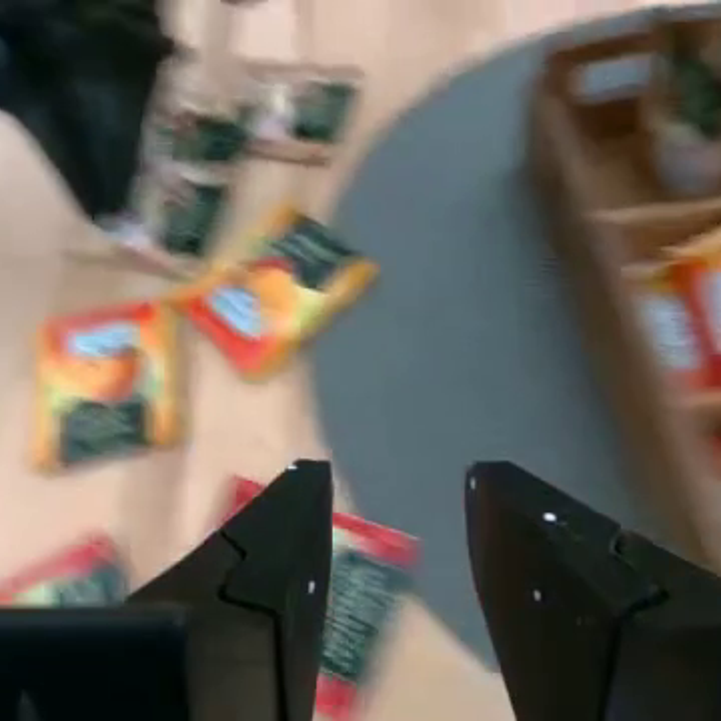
Operator: Give me the width of the orange-yellow tea sachet seen at (x=263, y=301), please.
A) 4 centimetres B) 8 centimetres C) 5 centimetres
Robot: B)
Operator: What's the z-distance of the orange-yellow tea sachet seen at (x=263, y=301) from the camera?
A) 18 centimetres B) 30 centimetres C) 10 centimetres D) 6 centimetres
Robot: B)
